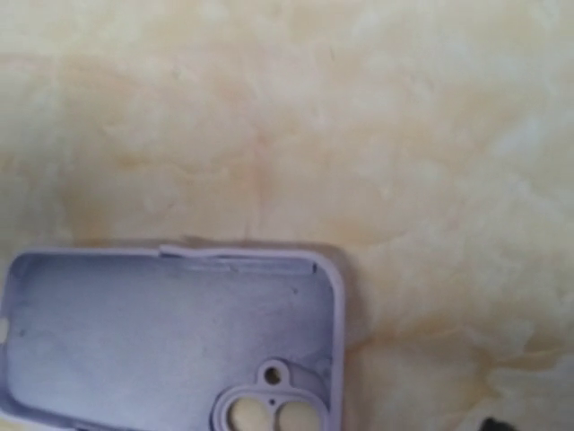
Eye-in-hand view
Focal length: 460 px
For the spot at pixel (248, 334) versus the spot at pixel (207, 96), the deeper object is the spot at pixel (207, 96).
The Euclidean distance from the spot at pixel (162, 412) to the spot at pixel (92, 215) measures 9.1 cm.
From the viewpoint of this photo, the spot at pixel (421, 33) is 18.5 cm away.
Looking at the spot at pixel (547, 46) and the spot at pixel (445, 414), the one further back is the spot at pixel (547, 46).
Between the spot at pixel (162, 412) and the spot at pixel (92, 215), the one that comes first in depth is the spot at pixel (162, 412).
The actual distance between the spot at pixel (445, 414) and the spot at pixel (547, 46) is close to 15.2 cm.
